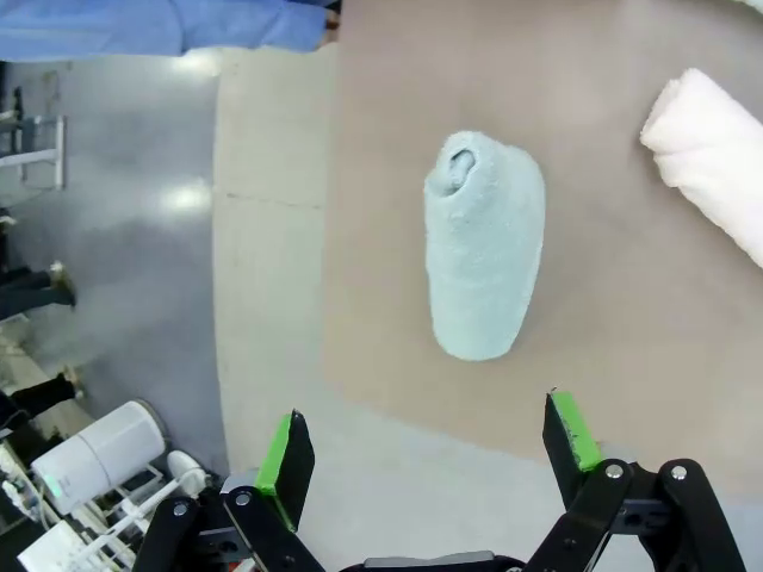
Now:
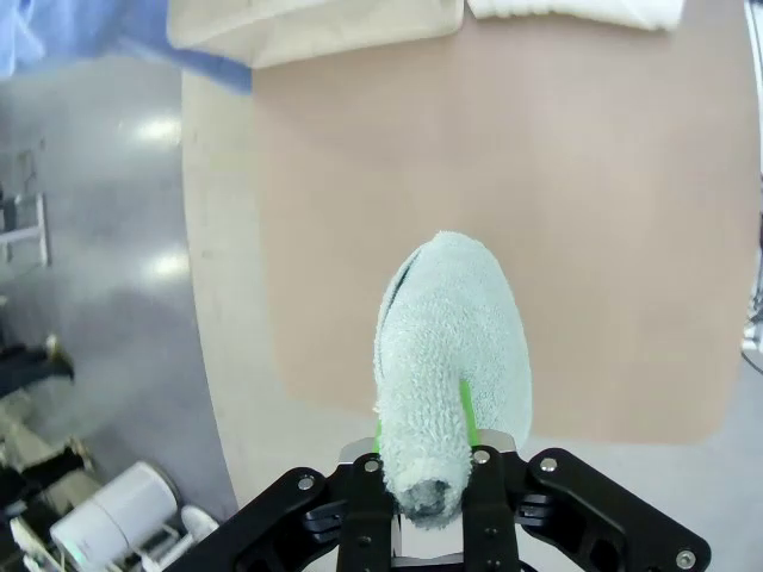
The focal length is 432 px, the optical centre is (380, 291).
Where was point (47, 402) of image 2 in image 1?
[45, 327]
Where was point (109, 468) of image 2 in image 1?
[100, 399]
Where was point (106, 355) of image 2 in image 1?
[111, 287]
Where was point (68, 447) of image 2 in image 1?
[61, 374]
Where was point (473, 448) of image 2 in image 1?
on the gripper
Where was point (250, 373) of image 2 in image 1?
[261, 325]
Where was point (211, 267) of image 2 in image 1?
[234, 208]
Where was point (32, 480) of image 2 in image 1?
[21, 408]
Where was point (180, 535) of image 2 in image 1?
[165, 478]
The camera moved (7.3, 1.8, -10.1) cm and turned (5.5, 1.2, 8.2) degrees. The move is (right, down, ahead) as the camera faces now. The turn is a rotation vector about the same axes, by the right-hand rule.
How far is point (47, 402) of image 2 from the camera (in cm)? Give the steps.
Match in image 1: (45, 327)
Lens distortion: too large to triangulate
Depth ≈ 289.5 cm
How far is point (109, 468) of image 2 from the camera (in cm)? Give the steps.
Match in image 1: (100, 399)
Lens distortion: too large to triangulate
Depth ≈ 268.2 cm
